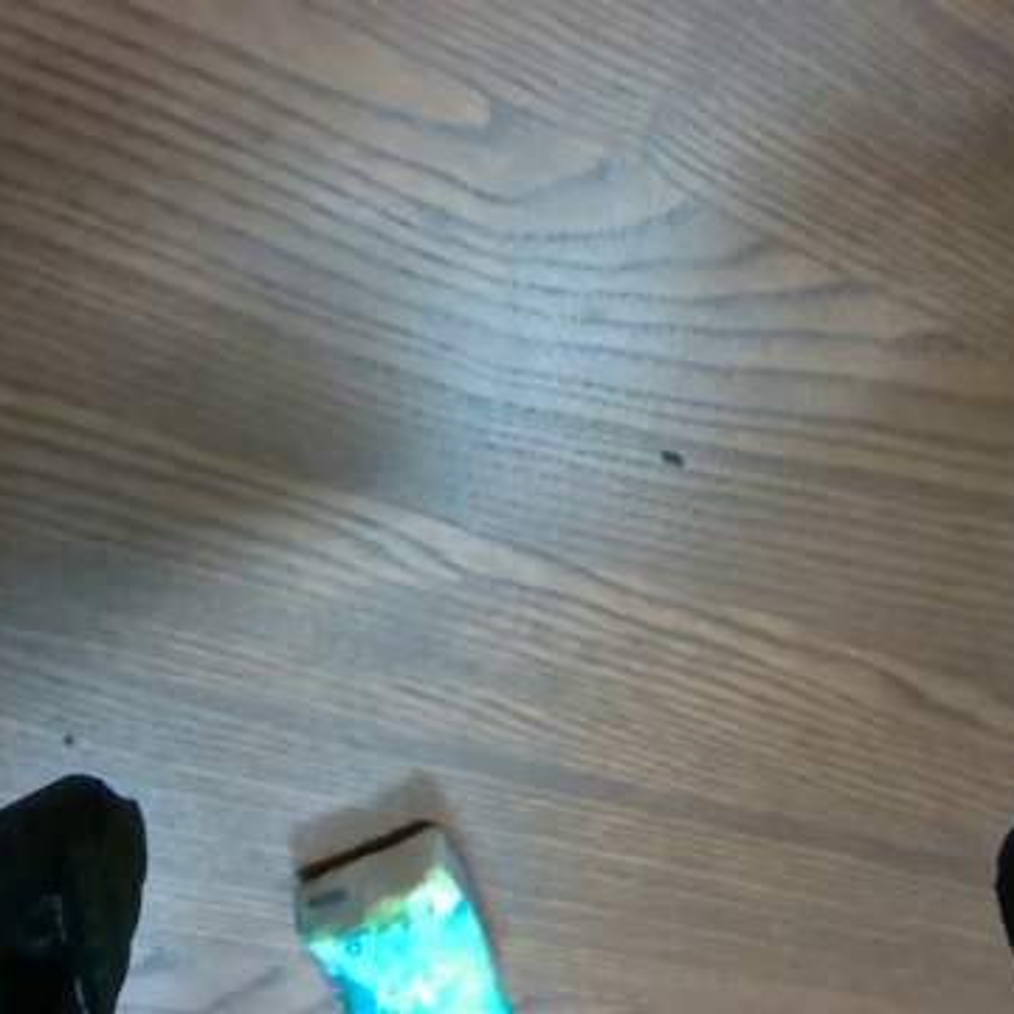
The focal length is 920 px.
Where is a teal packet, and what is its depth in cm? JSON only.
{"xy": [384, 911], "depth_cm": 28.0}
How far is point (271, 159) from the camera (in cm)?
24.8
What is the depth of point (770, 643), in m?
0.331
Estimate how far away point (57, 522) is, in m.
0.254
